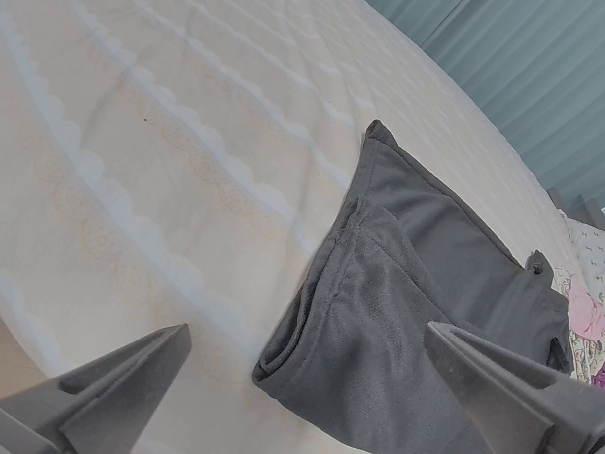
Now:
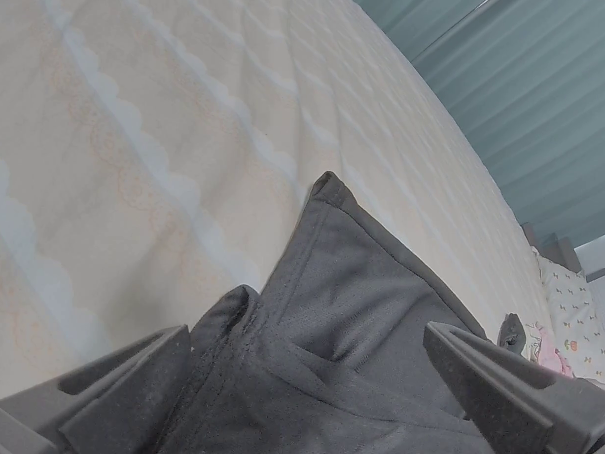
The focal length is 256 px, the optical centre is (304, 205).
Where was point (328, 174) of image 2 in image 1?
[375, 121]
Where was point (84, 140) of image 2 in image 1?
[233, 101]
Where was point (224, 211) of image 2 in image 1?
[320, 141]
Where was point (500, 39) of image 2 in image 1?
[500, 13]
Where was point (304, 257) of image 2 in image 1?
[369, 168]
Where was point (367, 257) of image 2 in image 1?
[407, 176]
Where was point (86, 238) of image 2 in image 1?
[252, 148]
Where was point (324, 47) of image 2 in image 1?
[348, 42]
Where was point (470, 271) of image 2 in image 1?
[491, 207]
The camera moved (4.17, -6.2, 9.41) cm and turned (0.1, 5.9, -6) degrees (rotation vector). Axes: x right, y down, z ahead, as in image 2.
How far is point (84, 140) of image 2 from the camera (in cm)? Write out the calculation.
Same point in image 1: (233, 101)
Lens distortion: too large to triangulate
Depth by eye ≈ 10.5 cm
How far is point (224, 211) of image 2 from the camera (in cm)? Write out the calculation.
Same point in image 1: (320, 141)
Lens distortion: small
With the camera's turn undone = (320, 141) rotated by (-0.1, -5.9, 6) degrees = (300, 142)
Shift in x = 300 − 224 = 76 px
Pixels from centre = 300 − 304 = -4 px
Depth = (focal length × move right − pixels from centre × move ahead) ÷ shift = (256 × 4.17 − (-4) × 9.41) ÷ 76 = (1067.52 − (-37.64)) ÷ 76 = 1105.16 ÷ 76 = 14.5 cm
